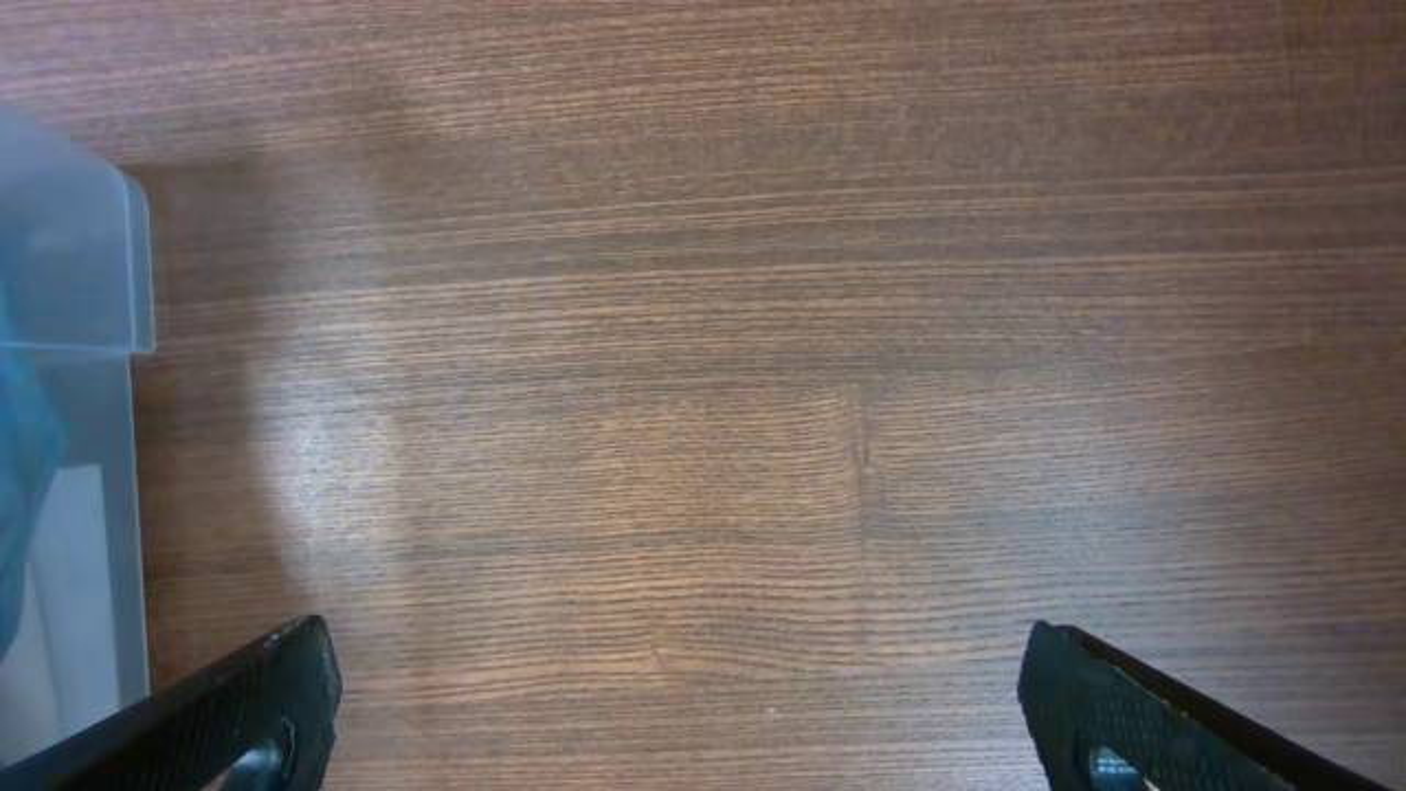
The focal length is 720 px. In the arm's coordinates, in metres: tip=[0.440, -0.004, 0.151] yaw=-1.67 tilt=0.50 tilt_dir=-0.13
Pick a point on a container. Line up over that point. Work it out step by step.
Container: at (75, 244)
Spot straight below the gripper: (691, 521)
Offset right in the image ≈ -0.201 m
Offset up in the image ≈ 0.090 m
Image right, in the arm's axes = (cos(yaw), sin(yaw)) = (cos(-1.67), sin(-1.67)) = (-0.099, -0.995)
Image up, in the arm's axes = (-sin(yaw), cos(yaw)) = (0.995, -0.099)
Move = offset right × image right + offset up × image up = -0.201 × (-0.099, -0.995) + 0.090 × (0.995, -0.099) = (0.109, 0.191) m
Target = tip + move = (0.440, -0.004) + (0.109, 0.191) = (0.549, 0.187) m
Length of the move = √(0.109² + 0.191²) = 0.220 m
Already lined up (within 0.02 m)? 0.220 ≥ 0.02, so no
